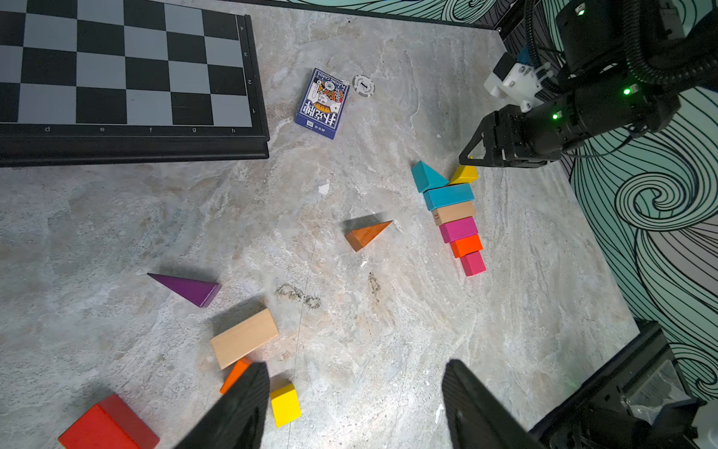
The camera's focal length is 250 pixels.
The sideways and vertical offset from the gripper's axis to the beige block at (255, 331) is 99 mm to the left and 112 mm down.
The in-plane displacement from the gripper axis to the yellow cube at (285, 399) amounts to 68 mm to the left and 166 mm down.
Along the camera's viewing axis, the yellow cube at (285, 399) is 249 mm out.
